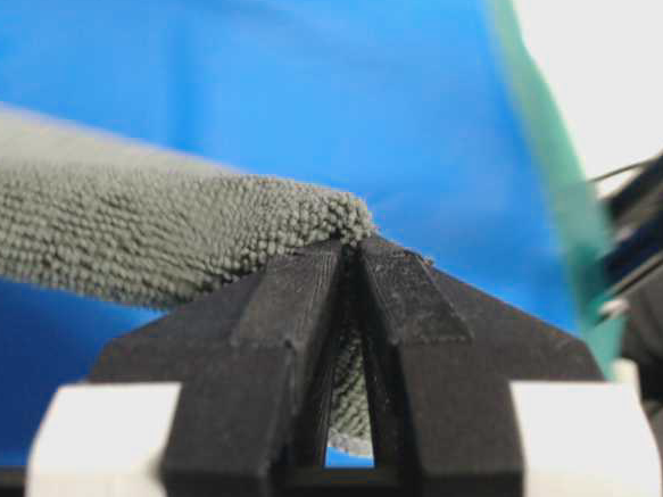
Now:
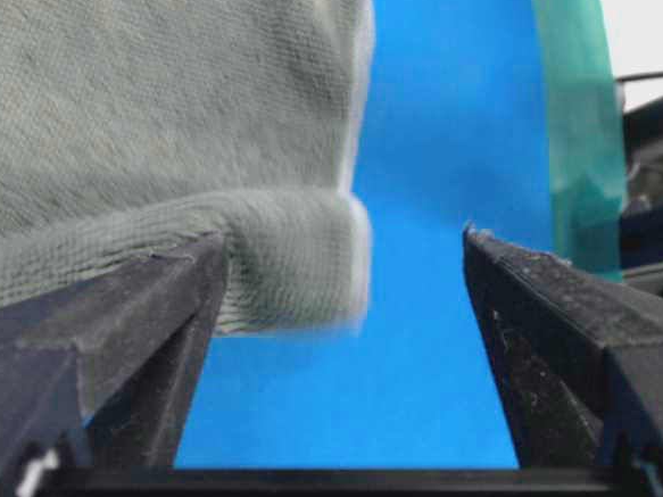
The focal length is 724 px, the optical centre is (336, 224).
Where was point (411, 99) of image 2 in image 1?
[462, 227]
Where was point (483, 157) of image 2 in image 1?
[515, 251]
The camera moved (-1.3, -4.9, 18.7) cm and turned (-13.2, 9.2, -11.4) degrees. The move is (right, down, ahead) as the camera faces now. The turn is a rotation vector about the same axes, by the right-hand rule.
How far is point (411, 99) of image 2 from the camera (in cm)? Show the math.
Same point in image 1: (462, 227)
Lens distortion: small
Corrected for the turn = (462, 227) rotated by (13.2, -9.2, 11.4) degrees = (360, 73)
Parallax in x = 360 - 411 = -51 px
Pixels from centre = 360 - 336 = 24 px
Depth = (focal length · move right - pixels from centre · move ahead) / parallax = (724 · (-1.3) - 24 · 18.7) / (-51) = (-941.2 - 448.8) / (-51) = -1390 / (-51) = 27.3 cm
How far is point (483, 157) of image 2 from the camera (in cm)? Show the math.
Same point in image 1: (515, 251)
Lens distortion: small
Corrected for the turn = (515, 251) rotated by (13.2, -9.2, 11.4) degrees = (405, 108)
Parallax in x = 405 - 483 = -78 px
Pixels from centre = 405 - 336 = 69 px
Depth = (focal length · move right - pixels from centre · move ahead) / parallax = (724 · (-1.3) - 69 · 18.7) / (-78) = (-941.2 - 1290.3) / (-78) = -2231.5 / (-78) = 28.6 cm
